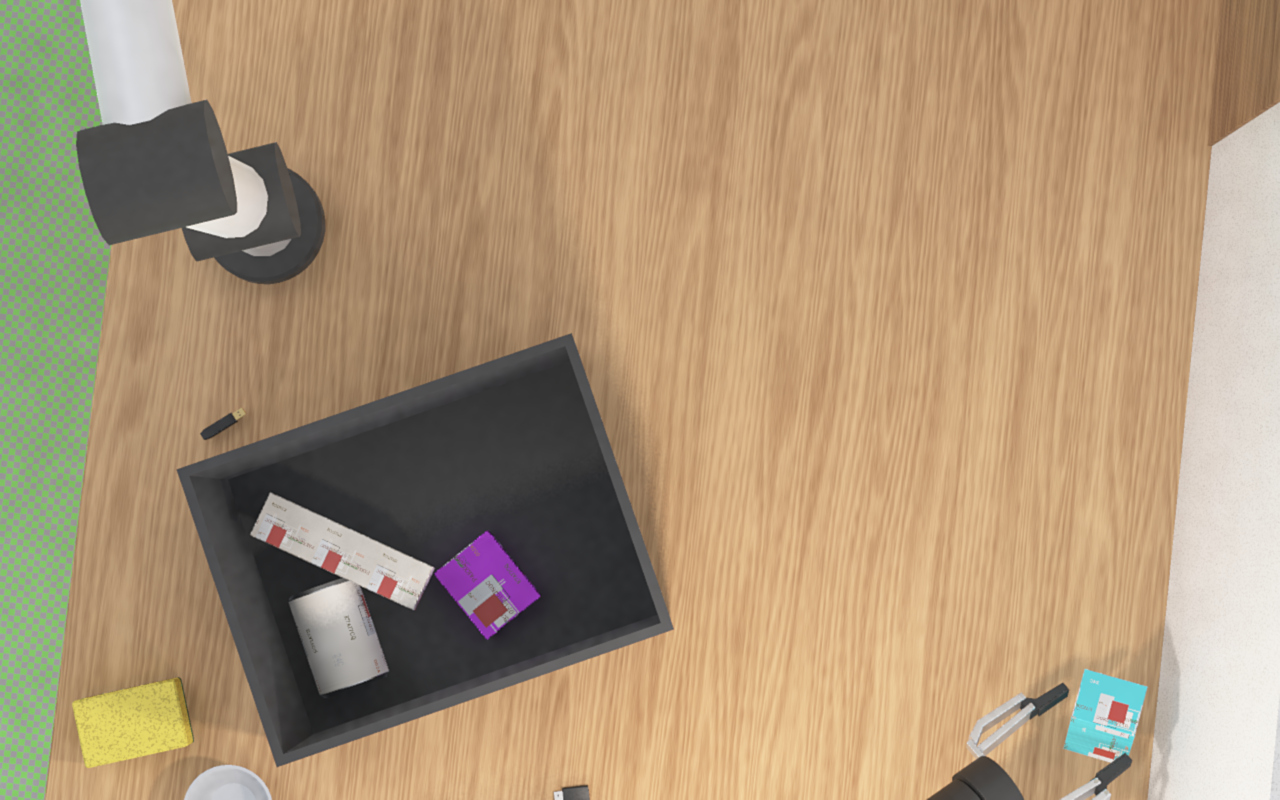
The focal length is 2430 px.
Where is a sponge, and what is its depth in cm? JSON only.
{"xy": [133, 722], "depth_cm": 249.0}
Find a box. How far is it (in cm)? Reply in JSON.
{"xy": [487, 584], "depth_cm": 250.5}
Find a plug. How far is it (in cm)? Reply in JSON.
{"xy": [222, 424], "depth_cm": 253.0}
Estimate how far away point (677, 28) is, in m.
2.564
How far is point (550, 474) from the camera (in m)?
2.538
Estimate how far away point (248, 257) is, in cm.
251.7
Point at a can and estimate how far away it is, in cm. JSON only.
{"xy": [338, 637], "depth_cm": 245.6}
